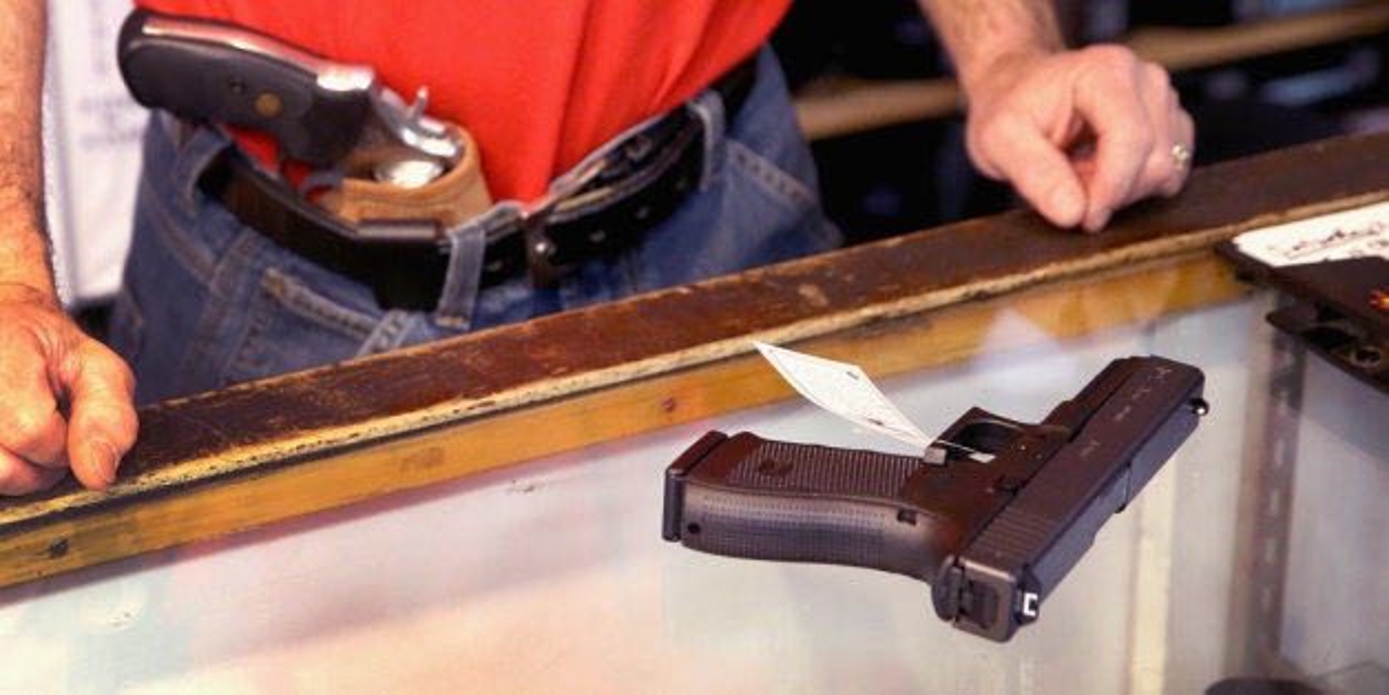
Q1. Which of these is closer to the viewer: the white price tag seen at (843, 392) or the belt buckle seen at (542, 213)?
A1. white price tag

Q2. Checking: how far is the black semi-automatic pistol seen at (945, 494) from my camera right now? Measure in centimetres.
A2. 106.5

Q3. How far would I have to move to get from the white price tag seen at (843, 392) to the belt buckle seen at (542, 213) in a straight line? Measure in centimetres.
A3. 28.1

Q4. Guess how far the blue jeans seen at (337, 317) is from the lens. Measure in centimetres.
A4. 140.3

